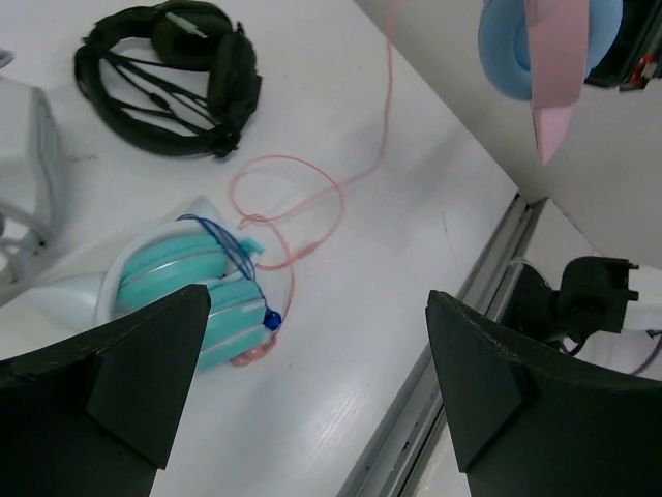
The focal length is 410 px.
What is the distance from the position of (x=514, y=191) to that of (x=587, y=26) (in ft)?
1.779

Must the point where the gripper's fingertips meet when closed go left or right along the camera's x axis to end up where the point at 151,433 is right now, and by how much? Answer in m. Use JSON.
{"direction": "left", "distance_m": 0.042}

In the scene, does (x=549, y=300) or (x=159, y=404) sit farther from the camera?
(x=549, y=300)

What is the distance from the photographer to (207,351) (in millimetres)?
297

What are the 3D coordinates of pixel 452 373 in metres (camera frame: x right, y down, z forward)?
(0.035, 0.035, 0.116)

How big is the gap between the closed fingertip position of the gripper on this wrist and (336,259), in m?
0.320

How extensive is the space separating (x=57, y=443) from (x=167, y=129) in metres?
0.390

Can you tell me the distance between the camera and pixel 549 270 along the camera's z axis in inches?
25.90

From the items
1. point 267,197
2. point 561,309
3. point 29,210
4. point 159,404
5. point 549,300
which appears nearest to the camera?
point 159,404

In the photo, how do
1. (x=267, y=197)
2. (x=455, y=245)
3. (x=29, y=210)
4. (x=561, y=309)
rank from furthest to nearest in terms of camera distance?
(x=455, y=245)
(x=561, y=309)
(x=267, y=197)
(x=29, y=210)

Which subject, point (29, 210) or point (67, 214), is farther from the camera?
point (67, 214)

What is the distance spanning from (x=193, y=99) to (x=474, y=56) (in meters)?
0.514

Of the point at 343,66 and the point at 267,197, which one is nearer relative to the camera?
the point at 267,197

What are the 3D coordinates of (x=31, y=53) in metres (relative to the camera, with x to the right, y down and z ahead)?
(-0.288, -0.191, 0.386)

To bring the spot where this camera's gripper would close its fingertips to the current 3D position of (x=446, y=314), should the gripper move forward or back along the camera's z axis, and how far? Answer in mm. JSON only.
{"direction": "back", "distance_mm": 26}

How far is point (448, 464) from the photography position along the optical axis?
423 millimetres

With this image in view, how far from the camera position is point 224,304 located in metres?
0.304

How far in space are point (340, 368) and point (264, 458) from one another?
0.113m

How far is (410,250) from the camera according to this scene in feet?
1.746

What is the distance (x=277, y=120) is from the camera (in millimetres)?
508

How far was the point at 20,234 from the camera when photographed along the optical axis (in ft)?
0.878

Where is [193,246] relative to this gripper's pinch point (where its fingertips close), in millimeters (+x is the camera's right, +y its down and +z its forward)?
(-100, -21, 163)

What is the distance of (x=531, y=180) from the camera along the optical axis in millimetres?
758

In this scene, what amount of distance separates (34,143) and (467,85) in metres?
0.674

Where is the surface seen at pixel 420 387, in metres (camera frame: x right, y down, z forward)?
(0.101, 0.153, 0.458)

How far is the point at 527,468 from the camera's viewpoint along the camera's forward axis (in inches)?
2.96

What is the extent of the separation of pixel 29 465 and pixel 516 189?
777mm
